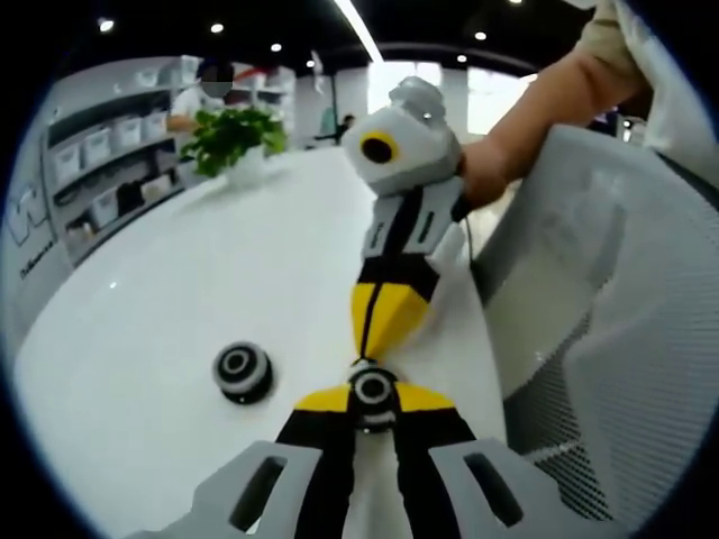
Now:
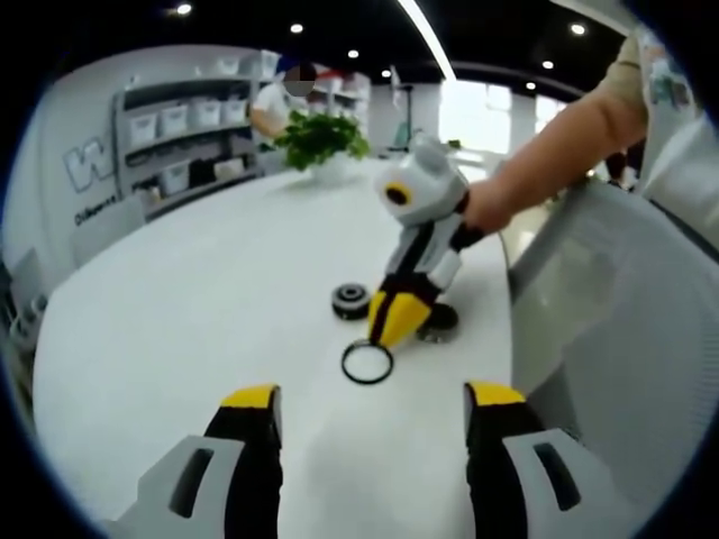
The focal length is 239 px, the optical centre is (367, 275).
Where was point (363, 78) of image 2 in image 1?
[287, 71]
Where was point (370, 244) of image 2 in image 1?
[278, 257]
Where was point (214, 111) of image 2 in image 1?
[134, 129]
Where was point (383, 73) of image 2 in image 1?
[308, 64]
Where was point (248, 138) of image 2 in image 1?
[173, 151]
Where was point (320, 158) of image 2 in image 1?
[231, 159]
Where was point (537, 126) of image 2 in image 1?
[471, 97]
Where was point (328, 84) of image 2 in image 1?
[251, 82]
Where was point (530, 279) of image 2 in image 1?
[504, 270]
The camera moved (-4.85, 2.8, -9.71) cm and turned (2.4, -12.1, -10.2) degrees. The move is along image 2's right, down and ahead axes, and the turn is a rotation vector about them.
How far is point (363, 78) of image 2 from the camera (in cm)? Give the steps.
In image 1: (287, 71)
Lens distortion: too large to triangulate
Depth by eye: about 336.0 cm
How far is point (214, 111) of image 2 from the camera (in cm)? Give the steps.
In image 1: (134, 129)
Lens distortion: too large to triangulate
Depth by eye: about 140.6 cm
